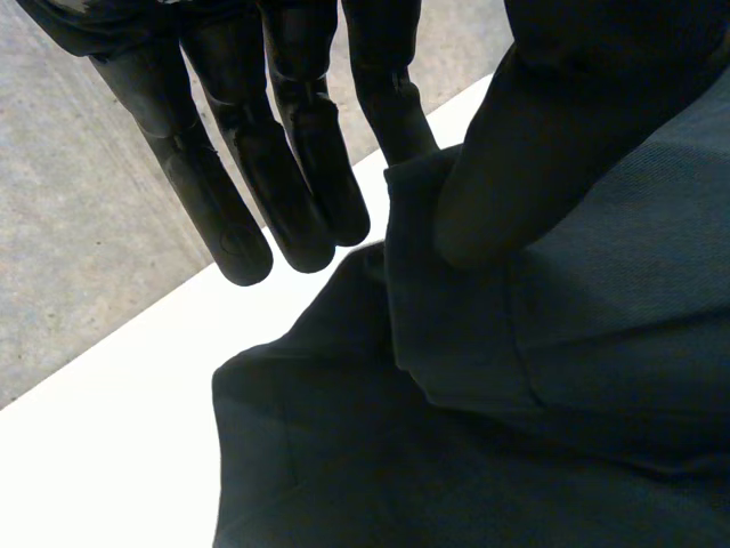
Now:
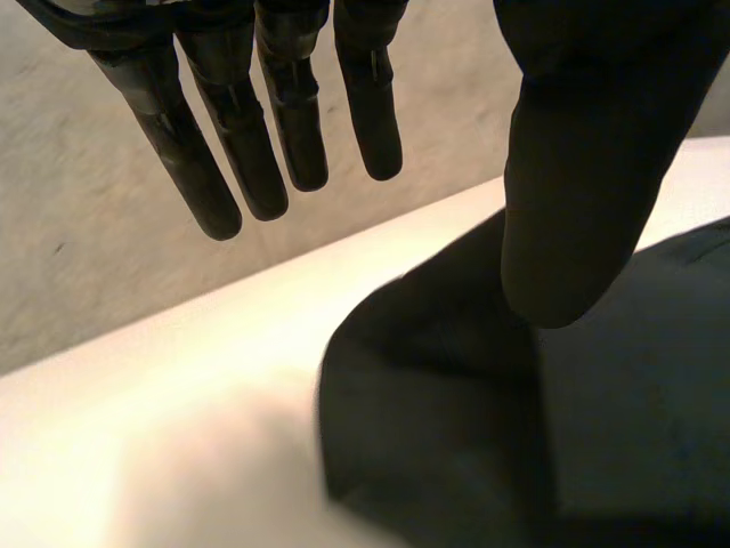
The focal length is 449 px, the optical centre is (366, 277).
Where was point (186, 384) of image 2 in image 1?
[191, 362]
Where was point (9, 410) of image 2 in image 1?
[66, 420]
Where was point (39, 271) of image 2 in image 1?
[46, 304]
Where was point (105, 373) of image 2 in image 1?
[129, 372]
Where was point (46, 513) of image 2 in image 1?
[112, 481]
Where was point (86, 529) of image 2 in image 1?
[141, 483]
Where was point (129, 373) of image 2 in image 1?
[147, 366]
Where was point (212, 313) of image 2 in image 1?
[202, 296]
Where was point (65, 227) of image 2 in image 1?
[53, 262]
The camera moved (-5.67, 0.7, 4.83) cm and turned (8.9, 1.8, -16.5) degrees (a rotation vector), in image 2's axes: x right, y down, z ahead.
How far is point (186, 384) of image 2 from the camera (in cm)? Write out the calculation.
Same point in image 1: (191, 362)
Lens distortion: small
Without the rotation = (191, 362) rotated by (-8.9, -1.8, 16.5) degrees = (140, 379)
Disparity in x = 140 - 186 = -46 px
Pixels from centre = 140 - 366 = -226 px
Depth = (focal length * move right - pixels from centre * move ahead) / disparity = (449 * (-5.67) - (-226) * 4.83) / (-46) = (-2545.83 - (-1091.58)) / (-46) = -1454.25 / (-46) = 31.6 cm
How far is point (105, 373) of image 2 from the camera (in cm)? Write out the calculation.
Same point in image 1: (129, 372)
Lens distortion: small
Without the rotation = (129, 372) rotated by (-8.9, -1.8, 16.5) degrees = (74, 371)
Disparity in x = 74 - 105 = -31 px
Pixels from centre = 74 - 366 = -292 px
Depth = (focal length * move right - pixels from centre * move ahead) / disparity = (449 * (-5.67) - (-292) * 4.83) / (-31) = (-2545.83 - (-1410.36)) / (-31) = -1135.47 / (-31) = 36.6 cm
